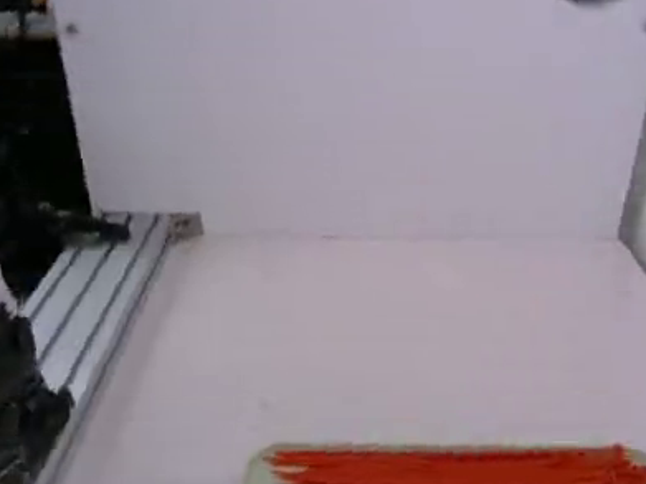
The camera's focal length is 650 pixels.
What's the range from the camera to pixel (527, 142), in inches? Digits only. 34.9
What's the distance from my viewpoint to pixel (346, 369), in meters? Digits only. 0.706
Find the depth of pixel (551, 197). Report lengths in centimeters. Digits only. 92.5
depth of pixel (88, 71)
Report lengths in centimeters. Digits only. 85.2
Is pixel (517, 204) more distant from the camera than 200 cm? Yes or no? no
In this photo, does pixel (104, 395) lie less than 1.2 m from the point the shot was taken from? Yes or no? yes
